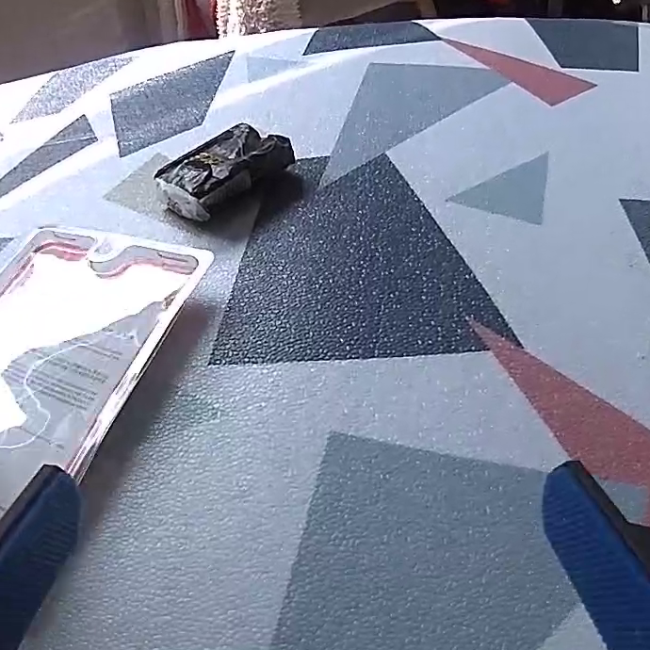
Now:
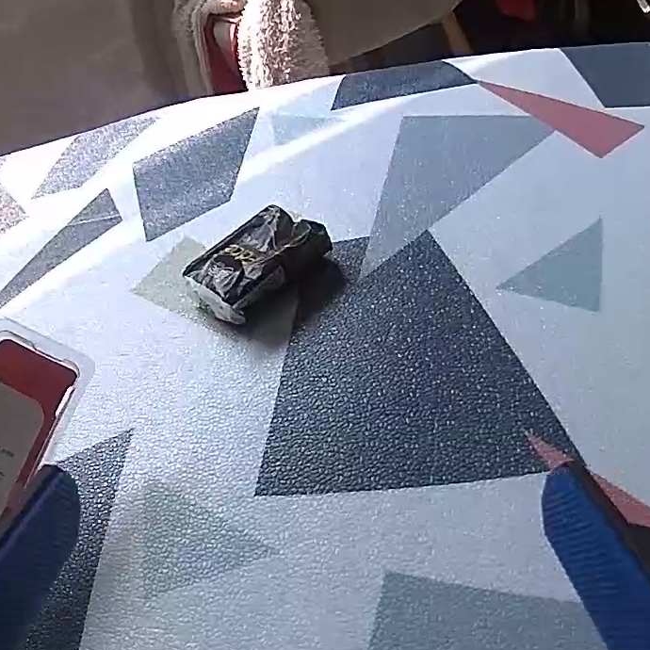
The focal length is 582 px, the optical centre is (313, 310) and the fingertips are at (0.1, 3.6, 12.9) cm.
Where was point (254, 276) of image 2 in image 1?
[222, 176]
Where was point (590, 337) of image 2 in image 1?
[532, 246]
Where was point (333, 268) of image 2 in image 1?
[294, 180]
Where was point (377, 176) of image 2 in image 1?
[341, 109]
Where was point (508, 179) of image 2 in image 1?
[463, 117]
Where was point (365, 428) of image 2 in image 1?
[315, 308]
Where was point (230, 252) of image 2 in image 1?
[200, 159]
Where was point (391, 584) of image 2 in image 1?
[335, 443]
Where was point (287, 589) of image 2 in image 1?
[235, 447]
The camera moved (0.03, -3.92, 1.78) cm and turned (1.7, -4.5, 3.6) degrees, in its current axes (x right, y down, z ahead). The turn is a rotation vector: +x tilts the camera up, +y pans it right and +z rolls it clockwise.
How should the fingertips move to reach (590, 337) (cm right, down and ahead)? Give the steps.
In image 1: (532, 246)
Lens distortion: too large to triangulate
Estimated depth ~ 21.6 cm
Right of the camera ~ 11.2 cm
Down from the camera ~ 1.1 cm
From the fingertips = (right, down, depth) - fingertips = (11.2, 1.1, 21.6) - (0.1, 3.6, 12.9) = (11.1, -2.5, 8.7) cm
Between the fingers? no
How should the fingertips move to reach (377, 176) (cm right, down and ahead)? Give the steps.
In image 1: (341, 109)
Lens distortion: too large to triangulate
Estimated depth ~ 33.4 cm
Right of the camera ~ 3.7 cm
Down from the camera ~ -7.9 cm
From the fingertips = (right, down, depth) - fingertips = (3.7, -7.9, 33.4) - (0.1, 3.6, 12.9) = (3.6, -11.5, 20.5) cm
Between the fingers? no
